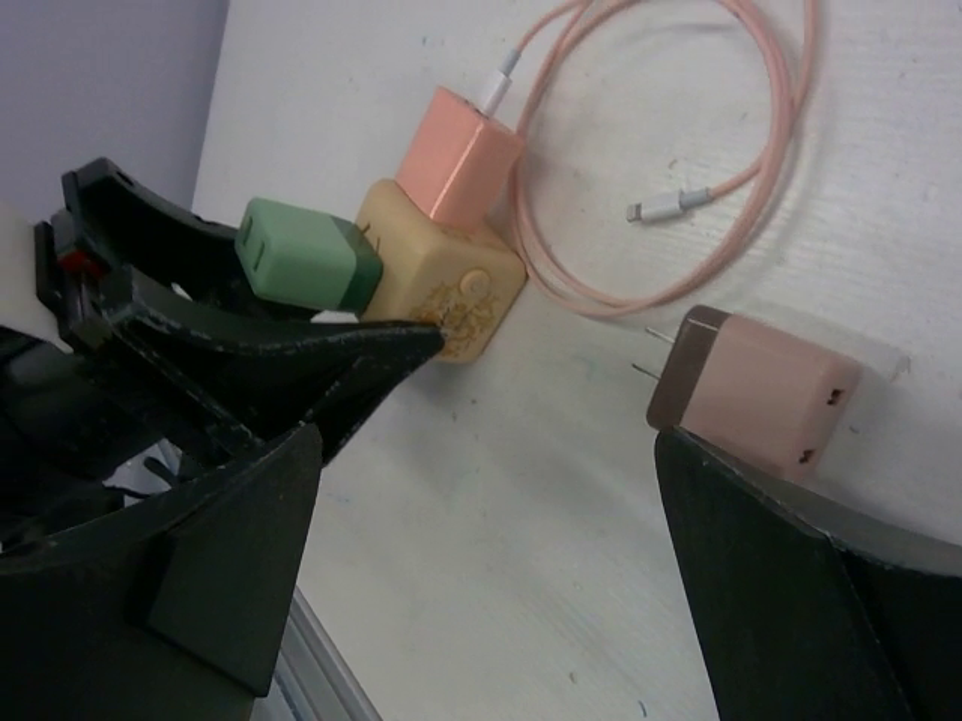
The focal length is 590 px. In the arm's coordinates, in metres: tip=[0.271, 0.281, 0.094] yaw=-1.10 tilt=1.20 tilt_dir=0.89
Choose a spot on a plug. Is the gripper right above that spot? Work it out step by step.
Plug: at (767, 394)
Going straight down, the gripper lands at: (663, 444)
Error right in the image ≈ 0.047 m
Error up in the image ≈ 0.013 m
Image right, in the arm's axes = (cos(yaw), sin(yaw)) = (cos(-1.10), sin(-1.10)) = (0.454, -0.891)
Image up, in the arm's axes = (-sin(yaw), cos(yaw)) = (0.891, 0.454)
Move = error right × image right + error up × image up = 0.047 × (0.454, -0.891) + 0.013 × (0.891, 0.454) = (0.033, -0.036) m
Target = tip + move = (0.271, 0.281) + (0.033, -0.036) = (0.304, 0.245) m
Length of the move = √(0.033² + (-0.036)²) = 0.049 m
Lined up (within 0.02 m)? 0.049 ≥ 0.02, so no
